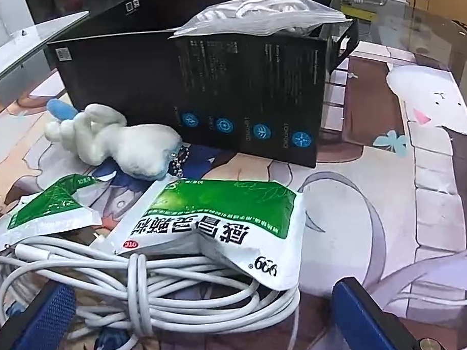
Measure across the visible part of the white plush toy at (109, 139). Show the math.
Actual size: about 3.3 cm
Endpoints: (102, 162), (119, 112)
Apparent size = sqrt((119 - 102)^2 + (162 - 112)^2) = 53 px
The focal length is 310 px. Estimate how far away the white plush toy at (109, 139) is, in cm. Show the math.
Depth = focal length * actual size / apparent size = 310 * 3.3 / 53 = 19.3 cm
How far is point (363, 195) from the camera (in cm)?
15.1
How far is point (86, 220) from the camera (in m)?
0.130
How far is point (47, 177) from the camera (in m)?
0.193
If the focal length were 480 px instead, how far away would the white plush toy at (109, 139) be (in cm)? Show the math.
Depth = focal length * actual size / apparent size = 480 * 3.3 / 53 = 29.9 cm
